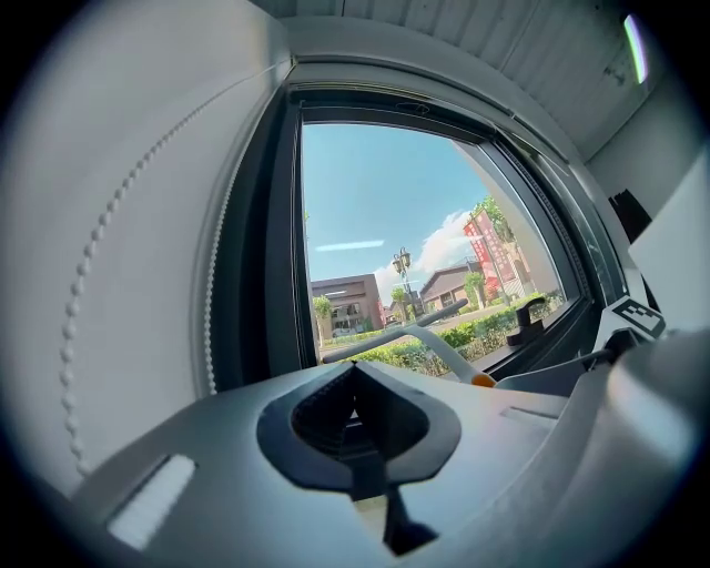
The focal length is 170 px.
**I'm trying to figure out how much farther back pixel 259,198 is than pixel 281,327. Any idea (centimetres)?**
3.1

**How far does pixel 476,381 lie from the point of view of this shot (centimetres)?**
10.3

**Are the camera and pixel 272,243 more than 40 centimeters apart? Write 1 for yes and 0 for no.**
0

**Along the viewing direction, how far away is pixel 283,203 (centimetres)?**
18.9

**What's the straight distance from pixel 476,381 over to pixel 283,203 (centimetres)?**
27.0

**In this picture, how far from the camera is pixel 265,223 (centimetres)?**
17.5

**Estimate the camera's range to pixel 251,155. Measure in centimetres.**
18.0

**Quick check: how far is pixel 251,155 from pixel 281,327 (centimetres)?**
23.5

